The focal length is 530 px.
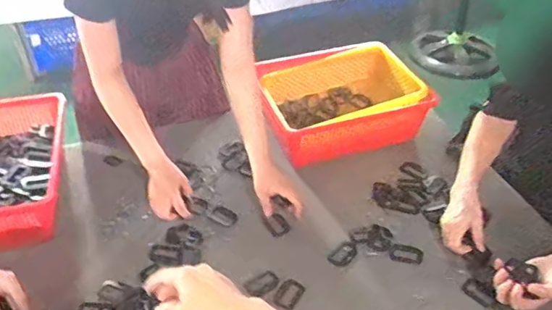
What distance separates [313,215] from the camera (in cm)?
108.5

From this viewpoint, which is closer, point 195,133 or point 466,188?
point 466,188

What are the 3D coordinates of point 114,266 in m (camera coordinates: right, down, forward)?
(-0.313, 0.215, 1.035)

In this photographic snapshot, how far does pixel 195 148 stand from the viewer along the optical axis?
4.136ft

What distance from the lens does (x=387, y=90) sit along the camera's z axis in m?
1.43

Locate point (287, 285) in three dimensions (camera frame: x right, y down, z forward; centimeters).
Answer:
(2.1, 23.4, 96.1)

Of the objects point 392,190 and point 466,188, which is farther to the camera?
point 392,190

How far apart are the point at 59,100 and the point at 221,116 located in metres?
0.37

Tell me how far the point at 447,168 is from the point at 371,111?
214 millimetres

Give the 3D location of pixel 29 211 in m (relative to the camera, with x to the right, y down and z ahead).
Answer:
(-0.458, 0.105, 0.992)

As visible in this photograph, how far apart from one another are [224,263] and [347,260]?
0.24m

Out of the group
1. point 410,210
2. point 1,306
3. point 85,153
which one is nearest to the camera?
point 1,306

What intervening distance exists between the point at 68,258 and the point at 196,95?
437 mm

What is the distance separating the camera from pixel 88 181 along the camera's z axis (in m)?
1.22

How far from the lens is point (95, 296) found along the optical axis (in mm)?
955

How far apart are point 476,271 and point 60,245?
0.77 m

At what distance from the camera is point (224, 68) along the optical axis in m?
1.08

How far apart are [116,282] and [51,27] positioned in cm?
195.8

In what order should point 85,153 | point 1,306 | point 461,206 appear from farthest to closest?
point 85,153, point 461,206, point 1,306

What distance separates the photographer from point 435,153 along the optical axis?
3.952 feet

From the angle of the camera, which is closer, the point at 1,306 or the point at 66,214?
the point at 1,306

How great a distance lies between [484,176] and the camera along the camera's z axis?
1.23 meters

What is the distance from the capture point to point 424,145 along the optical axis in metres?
1.19
